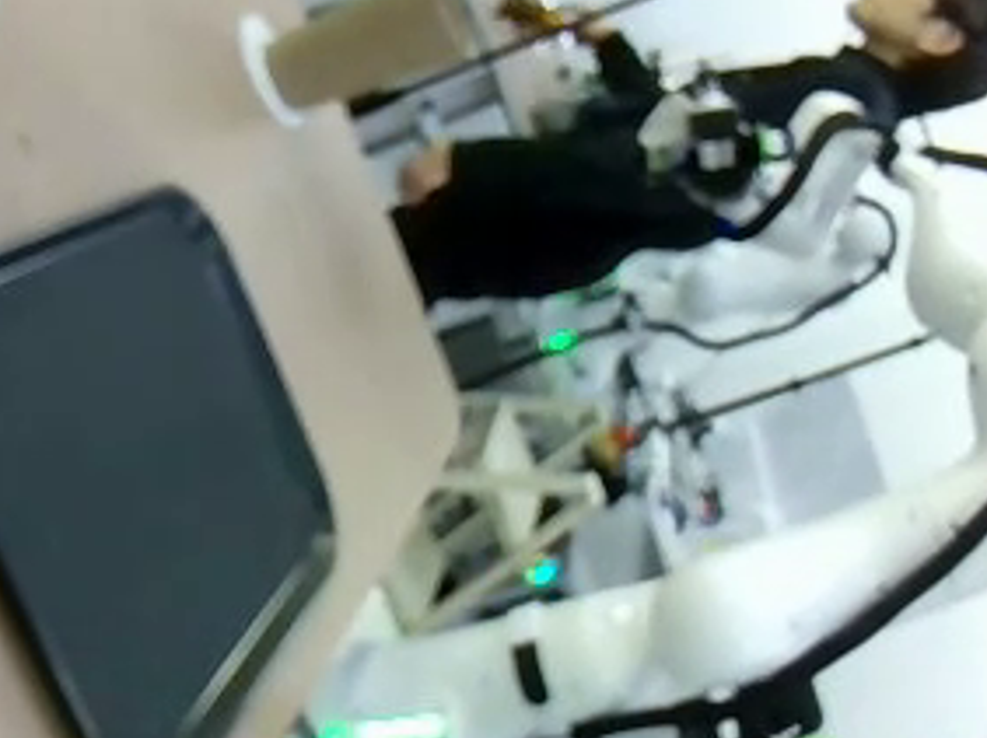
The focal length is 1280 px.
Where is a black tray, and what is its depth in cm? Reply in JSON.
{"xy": [106, 400], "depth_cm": 64.5}
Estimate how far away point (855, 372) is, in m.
2.739
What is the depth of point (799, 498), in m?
2.595
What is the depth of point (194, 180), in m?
0.834
